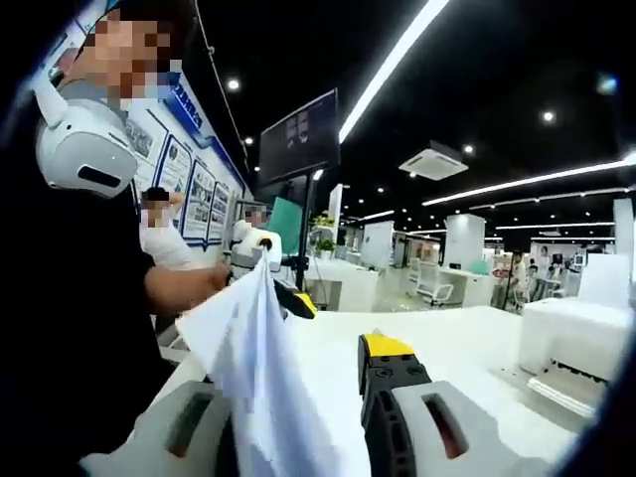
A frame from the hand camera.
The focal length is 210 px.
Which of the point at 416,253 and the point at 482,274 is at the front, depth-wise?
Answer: The point at 482,274
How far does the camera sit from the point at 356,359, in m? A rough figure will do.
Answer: 0.4 meters
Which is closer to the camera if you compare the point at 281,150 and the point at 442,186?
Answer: The point at 281,150
